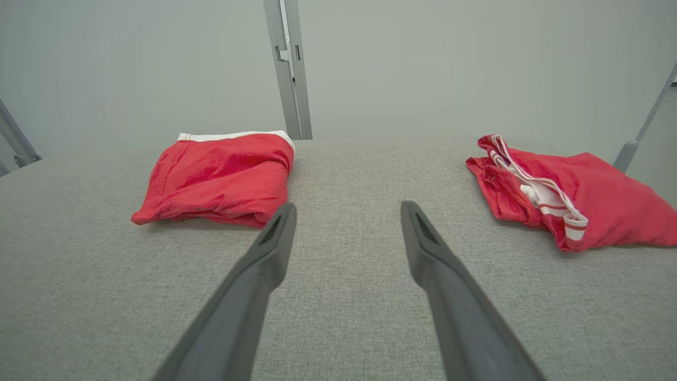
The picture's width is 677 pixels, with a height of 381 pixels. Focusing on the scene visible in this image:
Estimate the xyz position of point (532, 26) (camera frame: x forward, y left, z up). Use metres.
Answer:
(0.604, -0.469, 0.395)

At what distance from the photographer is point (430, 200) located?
29.8 centimetres

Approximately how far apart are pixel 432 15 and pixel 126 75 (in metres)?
0.866

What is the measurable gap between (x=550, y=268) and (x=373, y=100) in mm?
609

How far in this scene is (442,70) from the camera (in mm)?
676

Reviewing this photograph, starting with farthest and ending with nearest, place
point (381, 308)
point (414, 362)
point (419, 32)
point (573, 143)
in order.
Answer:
1. point (573, 143)
2. point (419, 32)
3. point (381, 308)
4. point (414, 362)

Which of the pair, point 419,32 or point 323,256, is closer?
point 323,256

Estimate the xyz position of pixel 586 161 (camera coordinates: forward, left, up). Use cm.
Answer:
(32.3, -32.0, 3.7)

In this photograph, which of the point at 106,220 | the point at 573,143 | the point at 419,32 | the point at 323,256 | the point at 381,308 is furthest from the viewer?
the point at 573,143

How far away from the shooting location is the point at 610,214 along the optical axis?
234 mm

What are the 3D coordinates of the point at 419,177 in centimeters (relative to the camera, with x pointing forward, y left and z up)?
(34.1, -10.6, 1.7)

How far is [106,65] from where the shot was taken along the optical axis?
2.399ft

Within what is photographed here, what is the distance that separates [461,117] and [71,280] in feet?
2.759

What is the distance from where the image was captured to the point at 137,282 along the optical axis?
22.5cm

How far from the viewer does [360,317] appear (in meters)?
0.195

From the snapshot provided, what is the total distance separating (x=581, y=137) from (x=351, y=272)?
2.976 feet

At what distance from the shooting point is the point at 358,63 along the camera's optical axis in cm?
68.2

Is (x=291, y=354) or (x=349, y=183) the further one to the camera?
(x=349, y=183)

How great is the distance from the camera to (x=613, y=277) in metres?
0.211

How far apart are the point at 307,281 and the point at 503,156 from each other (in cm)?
27.5

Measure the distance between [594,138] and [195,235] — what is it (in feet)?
3.427

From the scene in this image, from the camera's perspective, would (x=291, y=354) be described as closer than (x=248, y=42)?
Yes

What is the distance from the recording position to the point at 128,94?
0.776 metres
